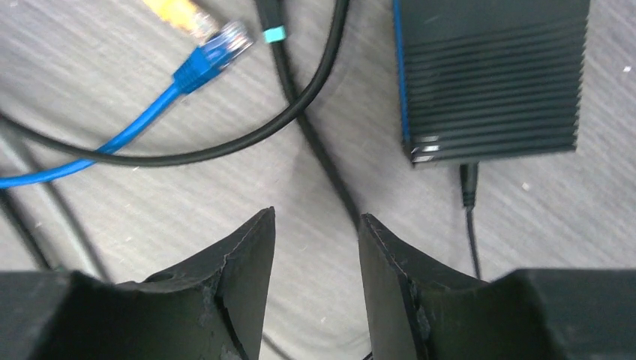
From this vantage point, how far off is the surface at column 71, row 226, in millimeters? 200
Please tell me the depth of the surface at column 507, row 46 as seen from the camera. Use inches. 4.8
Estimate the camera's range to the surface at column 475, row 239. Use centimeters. 17.9
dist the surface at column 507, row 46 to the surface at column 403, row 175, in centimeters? 7.3
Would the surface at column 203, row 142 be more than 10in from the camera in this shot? No
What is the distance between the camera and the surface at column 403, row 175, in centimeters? 17.0
